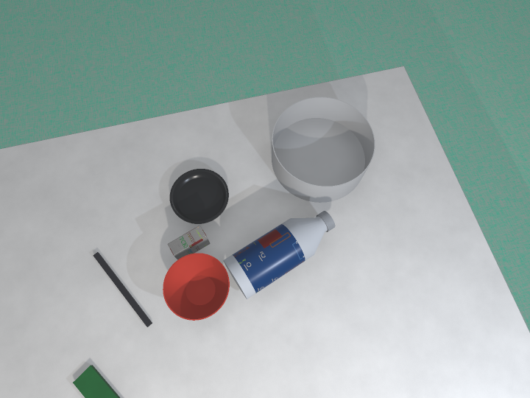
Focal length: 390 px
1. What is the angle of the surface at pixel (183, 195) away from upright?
90°
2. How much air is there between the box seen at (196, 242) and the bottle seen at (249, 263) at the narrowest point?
4.2 centimetres
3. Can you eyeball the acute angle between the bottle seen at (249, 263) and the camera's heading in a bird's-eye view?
56°
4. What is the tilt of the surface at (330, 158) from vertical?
90°
